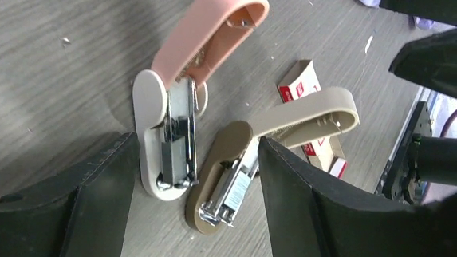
Are my fingertips within 100 mm of the pink stapler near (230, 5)?
1: Yes 2: No
1: Yes
